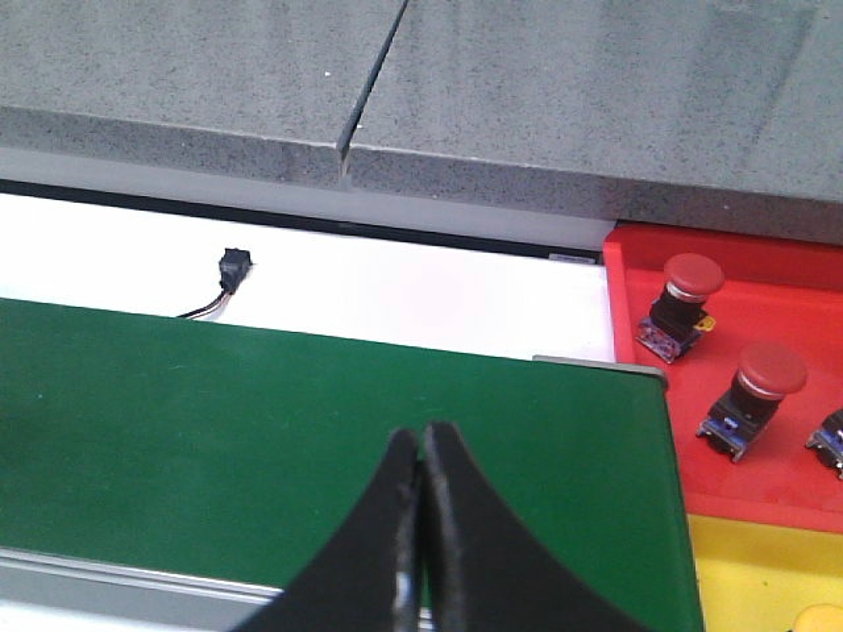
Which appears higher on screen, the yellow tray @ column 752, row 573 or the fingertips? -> the fingertips
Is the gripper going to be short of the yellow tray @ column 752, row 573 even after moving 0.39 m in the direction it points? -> no
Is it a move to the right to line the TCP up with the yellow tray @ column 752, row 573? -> yes
